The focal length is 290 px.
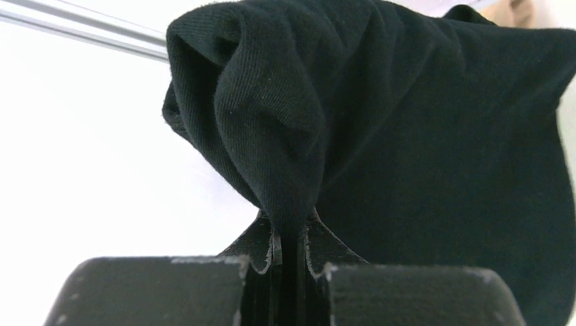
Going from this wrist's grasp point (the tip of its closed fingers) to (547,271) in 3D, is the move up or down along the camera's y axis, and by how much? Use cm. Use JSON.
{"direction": "down", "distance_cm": 5.6}

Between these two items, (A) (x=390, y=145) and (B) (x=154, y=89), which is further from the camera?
(B) (x=154, y=89)

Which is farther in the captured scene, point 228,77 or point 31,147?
point 31,147

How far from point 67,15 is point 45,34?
0.108 ft

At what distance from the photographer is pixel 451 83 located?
17.2 centimetres

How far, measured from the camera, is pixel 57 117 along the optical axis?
32.7 centimetres

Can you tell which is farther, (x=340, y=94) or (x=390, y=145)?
(x=390, y=145)

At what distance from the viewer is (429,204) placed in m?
0.187

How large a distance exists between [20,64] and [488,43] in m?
0.434

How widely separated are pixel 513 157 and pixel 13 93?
470 mm

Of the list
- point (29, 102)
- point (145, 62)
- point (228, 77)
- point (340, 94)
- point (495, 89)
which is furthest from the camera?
point (145, 62)

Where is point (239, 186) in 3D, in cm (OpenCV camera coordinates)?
(-1.8, 0.7, 10.0)

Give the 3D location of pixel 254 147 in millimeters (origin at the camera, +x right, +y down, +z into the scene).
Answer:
(-11, -5, 84)

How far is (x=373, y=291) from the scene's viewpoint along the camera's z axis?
3.2cm

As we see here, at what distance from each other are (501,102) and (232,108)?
19.8 cm

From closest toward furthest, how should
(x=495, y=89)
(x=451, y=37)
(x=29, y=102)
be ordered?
(x=451, y=37) < (x=495, y=89) < (x=29, y=102)

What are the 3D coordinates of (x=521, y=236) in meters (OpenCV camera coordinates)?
(0.160, 0.050, 0.204)

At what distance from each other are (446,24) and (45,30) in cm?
39.5

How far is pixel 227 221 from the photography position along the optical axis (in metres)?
0.438

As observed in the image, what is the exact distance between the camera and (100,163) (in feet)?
1.145

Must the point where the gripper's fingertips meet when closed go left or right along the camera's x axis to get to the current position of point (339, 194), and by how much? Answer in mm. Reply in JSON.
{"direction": "right", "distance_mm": 28}

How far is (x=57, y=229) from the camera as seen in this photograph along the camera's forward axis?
0.325 meters

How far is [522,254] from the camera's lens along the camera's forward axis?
0.663 ft

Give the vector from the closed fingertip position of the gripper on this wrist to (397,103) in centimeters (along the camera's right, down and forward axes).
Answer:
(5.8, -5.1, 0.9)

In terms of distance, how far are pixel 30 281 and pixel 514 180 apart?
468 millimetres

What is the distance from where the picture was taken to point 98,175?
348mm

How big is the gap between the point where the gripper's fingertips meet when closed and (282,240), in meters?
0.062
